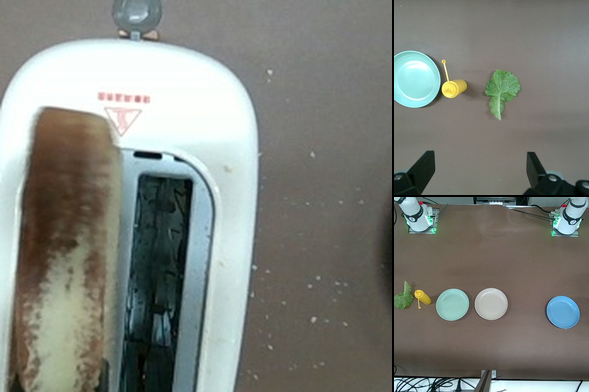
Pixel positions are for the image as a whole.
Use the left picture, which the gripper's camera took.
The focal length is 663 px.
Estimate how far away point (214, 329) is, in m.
0.31
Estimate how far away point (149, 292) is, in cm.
31.5
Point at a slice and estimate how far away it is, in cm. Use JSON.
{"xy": [65, 261], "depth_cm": 13.6}
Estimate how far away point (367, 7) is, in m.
0.45
